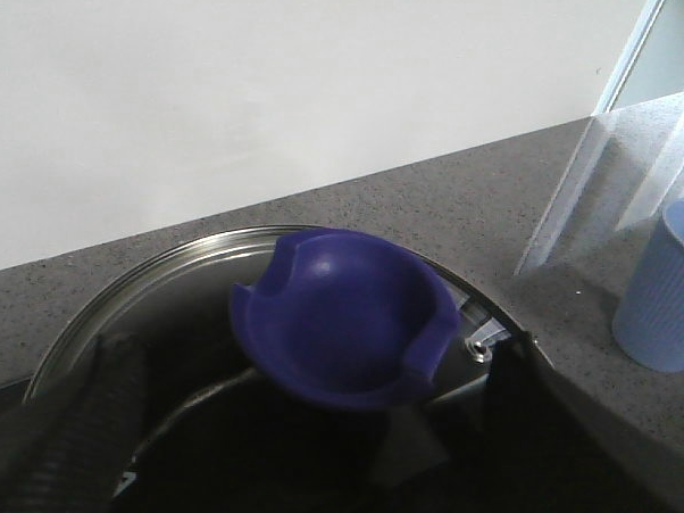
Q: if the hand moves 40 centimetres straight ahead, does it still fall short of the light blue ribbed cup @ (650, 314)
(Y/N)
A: N
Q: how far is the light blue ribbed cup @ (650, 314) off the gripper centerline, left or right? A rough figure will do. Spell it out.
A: twenty-three centimetres to the right
